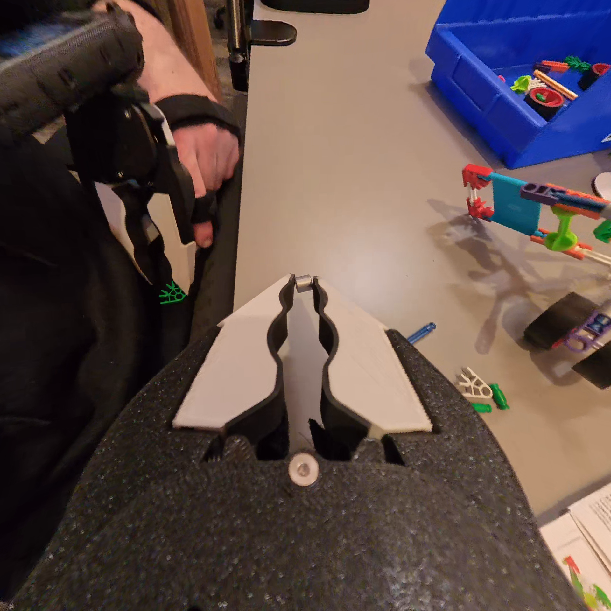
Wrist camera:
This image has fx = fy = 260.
Prompt: Give the depth of pixel column 13, row 491 relative to the camera. In centimetres, please.
Response: Approximately 14.5 cm

Prompt: distance from camera to the small grey spacer at column 303, row 283 in centimetres?
Response: Approximately 14.7 cm

Prompt: What's the range from the camera to pixel column 452, row 589 in centimetres?
Response: Approximately 3.8 cm

Prompt: Is pixel column 332, row 108 more distant from the camera than 20 cm?
Response: Yep

